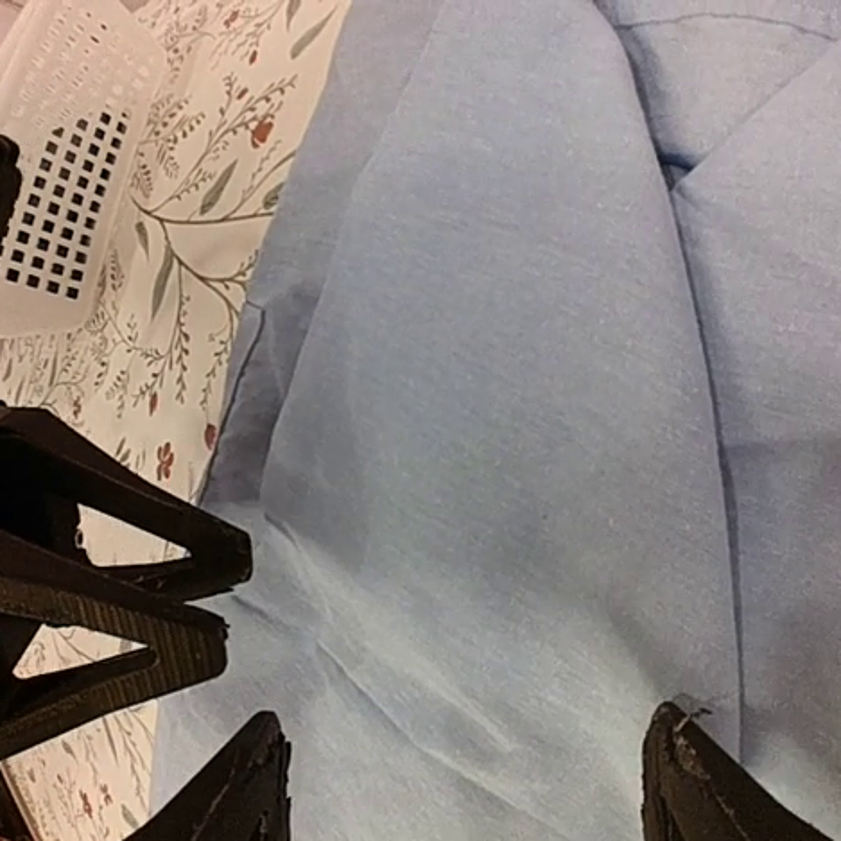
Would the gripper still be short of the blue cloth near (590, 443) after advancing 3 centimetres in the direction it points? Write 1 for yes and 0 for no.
1

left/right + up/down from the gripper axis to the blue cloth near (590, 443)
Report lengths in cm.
2.5 right, then 3.5 up

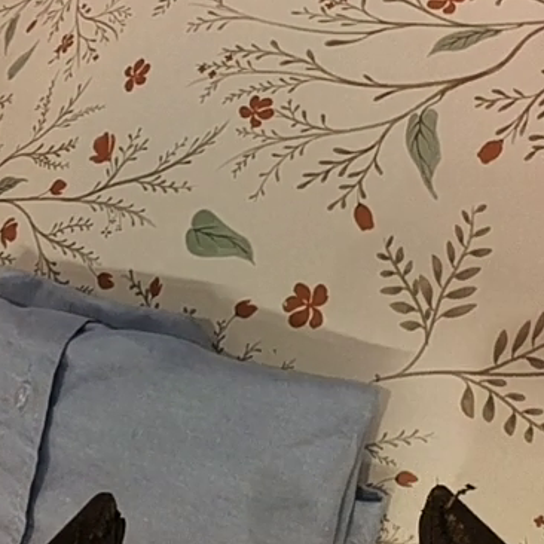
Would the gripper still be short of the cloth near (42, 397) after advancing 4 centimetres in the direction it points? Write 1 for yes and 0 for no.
1

